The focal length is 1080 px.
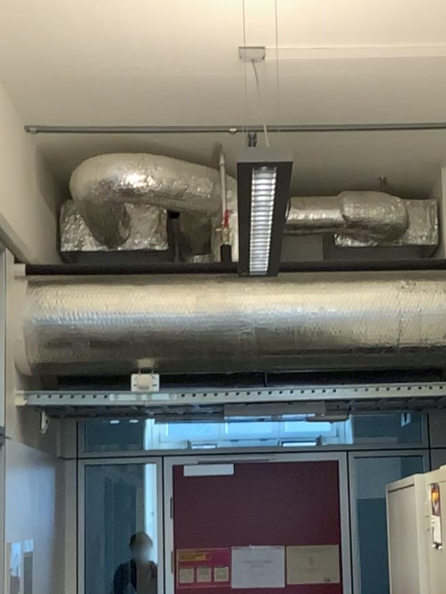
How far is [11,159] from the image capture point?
15.4 ft

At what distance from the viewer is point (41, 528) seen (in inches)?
197

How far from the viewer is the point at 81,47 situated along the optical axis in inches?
166

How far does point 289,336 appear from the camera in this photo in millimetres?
4884

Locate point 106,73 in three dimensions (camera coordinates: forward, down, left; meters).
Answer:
(4.43, -0.89, 0.46)

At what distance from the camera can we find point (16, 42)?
4.16 metres

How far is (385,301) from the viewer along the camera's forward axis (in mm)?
4833

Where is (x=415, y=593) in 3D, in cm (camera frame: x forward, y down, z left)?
(396, 112, -72)

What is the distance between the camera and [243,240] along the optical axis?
338 centimetres

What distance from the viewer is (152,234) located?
16.1 ft

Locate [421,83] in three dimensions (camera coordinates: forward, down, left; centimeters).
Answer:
(452, -89, -83)

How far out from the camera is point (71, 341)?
4.98 m
